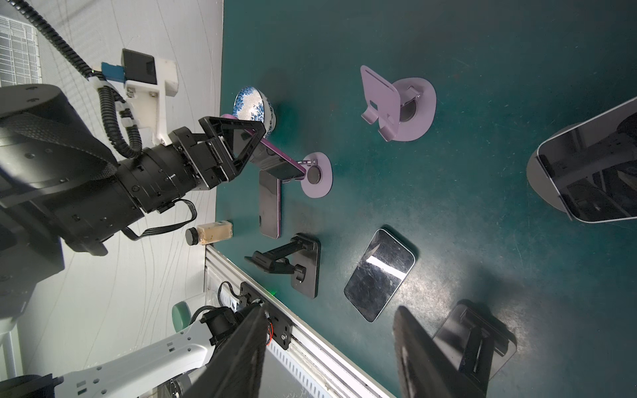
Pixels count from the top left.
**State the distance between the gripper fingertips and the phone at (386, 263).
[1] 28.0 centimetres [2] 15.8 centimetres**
1

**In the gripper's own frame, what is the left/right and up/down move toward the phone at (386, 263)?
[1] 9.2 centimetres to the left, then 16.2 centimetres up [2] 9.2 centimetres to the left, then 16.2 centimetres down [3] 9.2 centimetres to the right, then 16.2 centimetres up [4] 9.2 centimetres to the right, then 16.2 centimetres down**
4

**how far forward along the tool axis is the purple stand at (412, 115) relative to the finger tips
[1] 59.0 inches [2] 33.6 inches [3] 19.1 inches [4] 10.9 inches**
4

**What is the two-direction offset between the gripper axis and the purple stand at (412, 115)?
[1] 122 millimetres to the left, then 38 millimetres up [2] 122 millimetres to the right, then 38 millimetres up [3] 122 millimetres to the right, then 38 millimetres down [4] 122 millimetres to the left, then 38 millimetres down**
2

